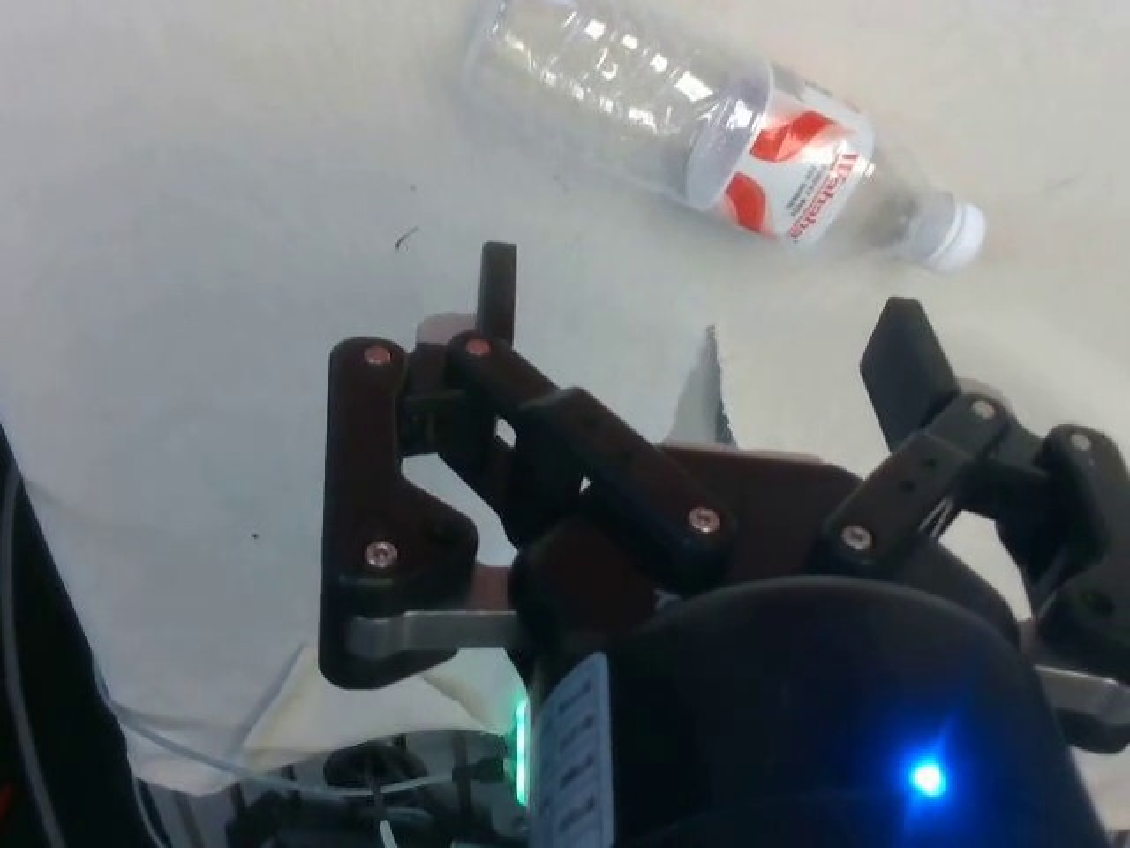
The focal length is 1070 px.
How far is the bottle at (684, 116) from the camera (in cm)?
45.3
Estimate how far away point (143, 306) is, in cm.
52.5
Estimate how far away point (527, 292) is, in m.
0.521
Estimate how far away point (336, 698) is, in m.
0.687
